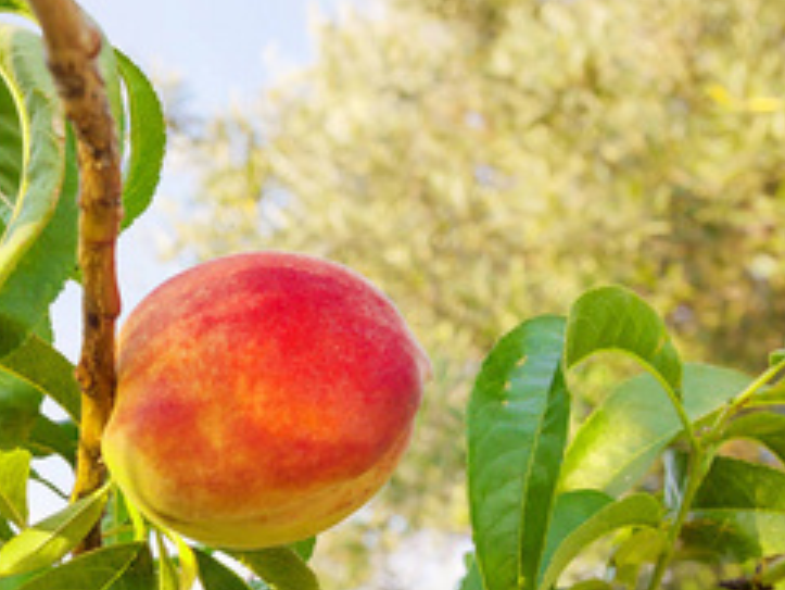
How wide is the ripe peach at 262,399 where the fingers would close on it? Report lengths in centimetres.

7.3

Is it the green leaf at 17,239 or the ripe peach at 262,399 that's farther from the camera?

ripe peach

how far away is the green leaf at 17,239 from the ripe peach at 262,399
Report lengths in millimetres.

89

